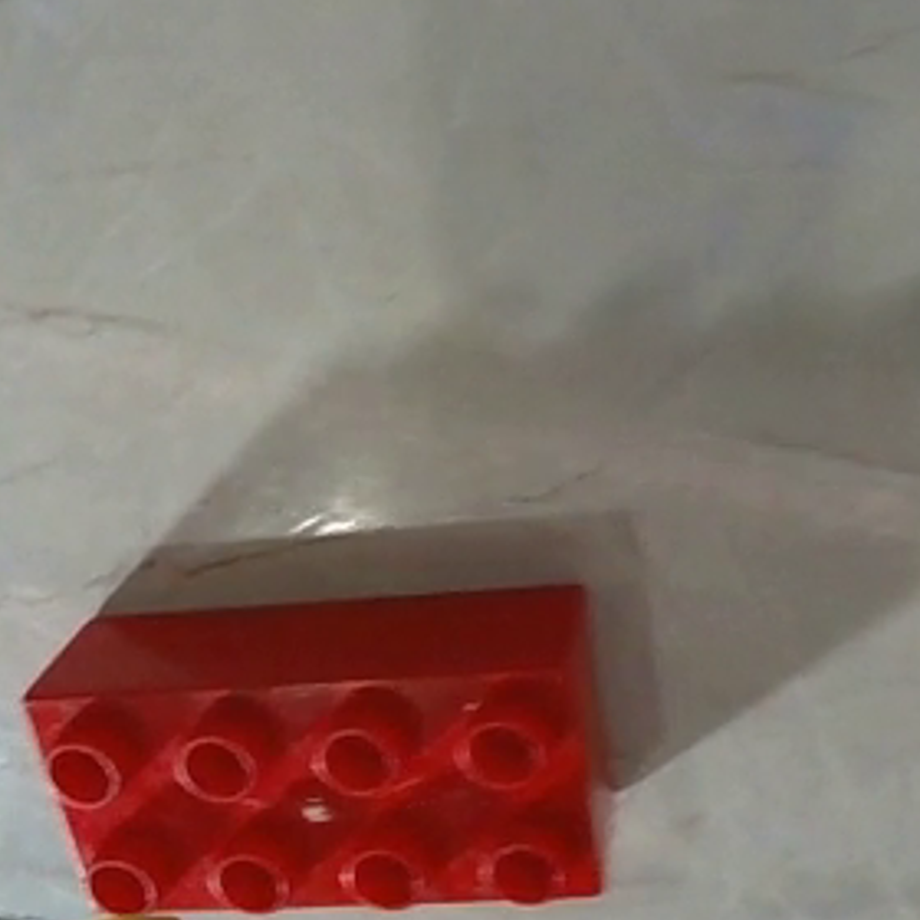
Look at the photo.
What is the longest dimension of the red lego? (Unit: m)
0.063 meters
In the real world, how wide is the red lego? (Unit: m)
0.035 meters
Report the depth value at the red lego. (Unit: m)
0.140 meters
